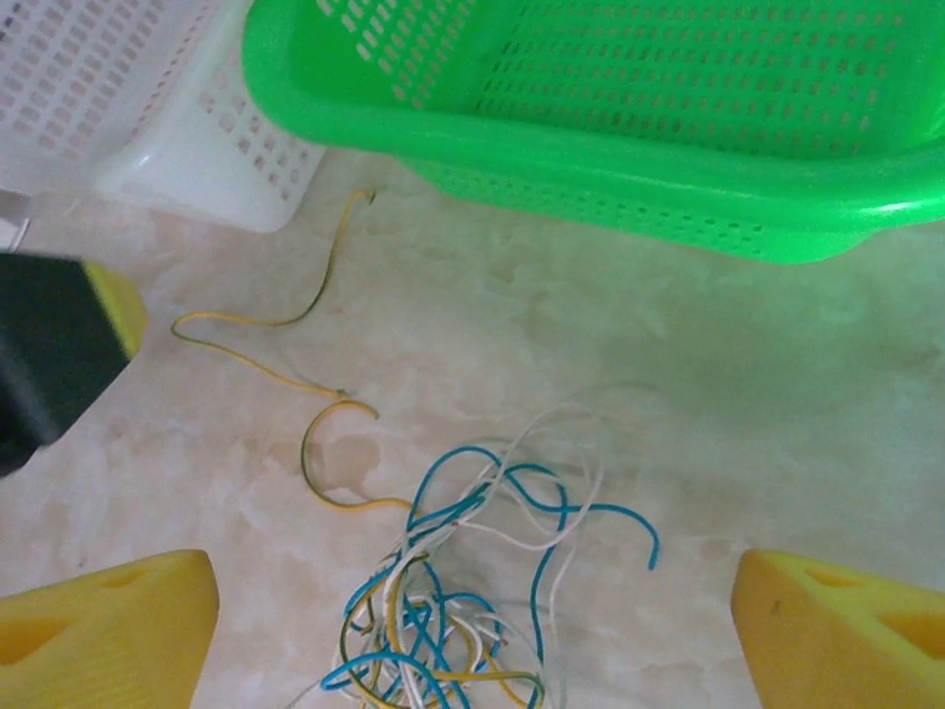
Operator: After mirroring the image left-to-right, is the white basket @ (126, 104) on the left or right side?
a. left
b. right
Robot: b. right
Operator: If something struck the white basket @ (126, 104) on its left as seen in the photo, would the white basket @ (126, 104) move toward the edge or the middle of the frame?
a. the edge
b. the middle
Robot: b. the middle
